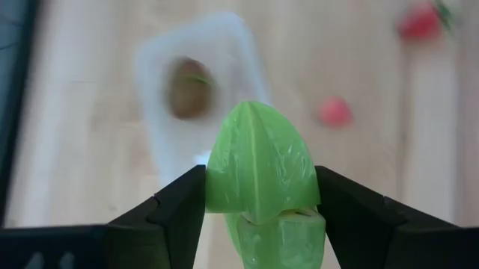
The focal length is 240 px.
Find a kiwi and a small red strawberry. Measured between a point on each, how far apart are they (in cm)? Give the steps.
Kiwi: pixel (190, 90), depth ≈ 24.5 cm
Small red strawberry: pixel (420, 27), depth ≈ 24.4 cm
Gap in the image plane ≈ 24.3 cm
Depth gap = 24.5 - 24.4 = 0.1 cm
Straight-line distance = sqrt(gap in the image plane^2 + depth gap^2) = sqrt(24.3^2 + 0.1^2) = 24.3 cm
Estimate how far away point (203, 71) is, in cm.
25.5
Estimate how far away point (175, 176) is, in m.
0.288
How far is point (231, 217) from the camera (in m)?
0.101
